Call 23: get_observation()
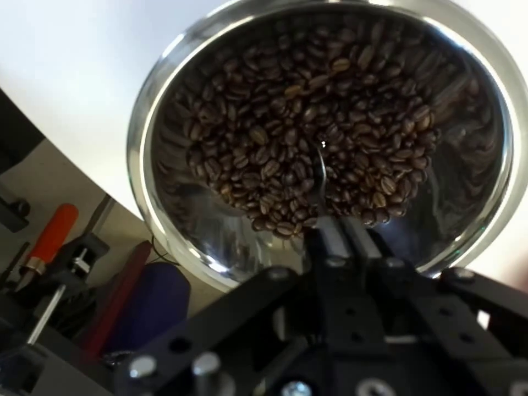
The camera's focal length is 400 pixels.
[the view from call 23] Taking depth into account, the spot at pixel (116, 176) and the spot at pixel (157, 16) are 13.1 centimeters apart.
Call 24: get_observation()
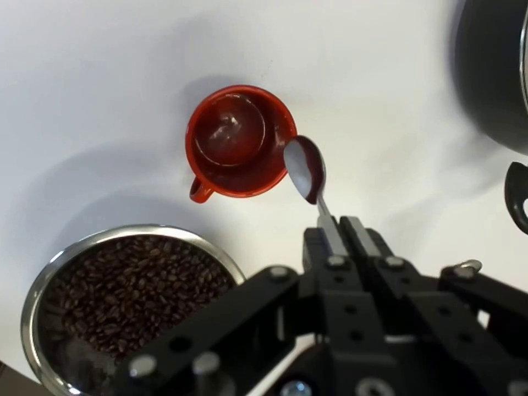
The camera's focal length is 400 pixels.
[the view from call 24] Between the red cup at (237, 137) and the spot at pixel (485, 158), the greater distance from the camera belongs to the spot at pixel (485, 158).
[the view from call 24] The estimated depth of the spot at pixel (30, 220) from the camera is 39.2 centimeters.
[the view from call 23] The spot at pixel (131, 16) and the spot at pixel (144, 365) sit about 22.3 centimeters from each other.
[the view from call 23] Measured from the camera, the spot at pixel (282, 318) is 11.7 centimeters away.
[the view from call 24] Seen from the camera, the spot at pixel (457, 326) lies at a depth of 9.3 centimeters.
